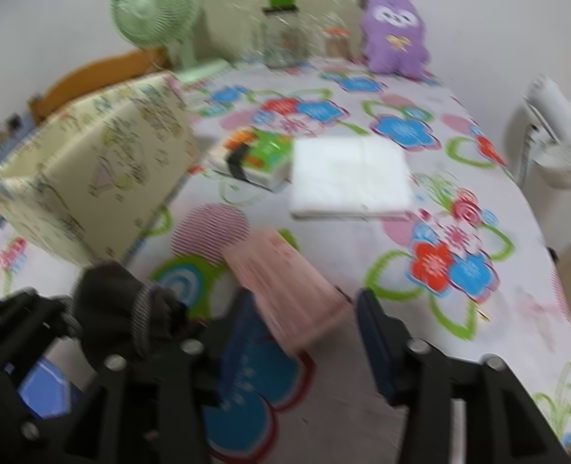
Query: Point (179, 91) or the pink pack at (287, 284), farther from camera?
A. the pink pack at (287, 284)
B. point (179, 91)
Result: B
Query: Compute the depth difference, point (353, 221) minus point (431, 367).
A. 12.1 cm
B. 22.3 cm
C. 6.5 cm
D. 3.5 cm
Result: A
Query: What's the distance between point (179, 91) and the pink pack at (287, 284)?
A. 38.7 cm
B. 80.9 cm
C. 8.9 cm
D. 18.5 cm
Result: D
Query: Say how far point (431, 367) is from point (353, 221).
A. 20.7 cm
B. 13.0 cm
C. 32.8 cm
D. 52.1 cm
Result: B
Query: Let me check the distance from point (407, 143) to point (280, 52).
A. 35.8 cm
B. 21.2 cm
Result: A
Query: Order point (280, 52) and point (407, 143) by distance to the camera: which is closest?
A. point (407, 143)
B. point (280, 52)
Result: A
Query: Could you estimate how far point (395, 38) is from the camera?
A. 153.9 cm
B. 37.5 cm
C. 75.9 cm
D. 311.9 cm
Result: B
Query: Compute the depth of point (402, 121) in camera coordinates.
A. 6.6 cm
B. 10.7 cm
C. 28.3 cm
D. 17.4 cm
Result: C
